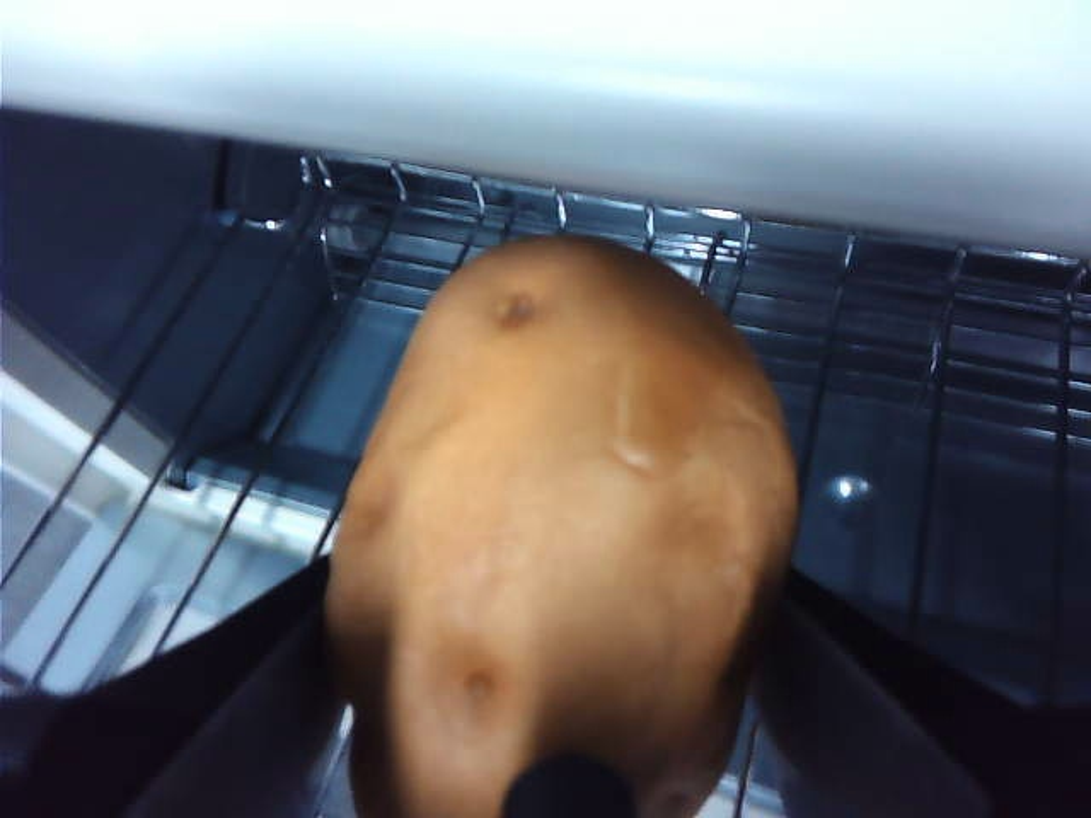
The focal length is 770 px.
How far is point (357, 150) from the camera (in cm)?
6.5
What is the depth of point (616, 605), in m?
0.079
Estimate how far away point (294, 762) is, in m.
0.100
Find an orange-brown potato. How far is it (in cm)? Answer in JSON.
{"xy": [570, 520], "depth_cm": 7.9}
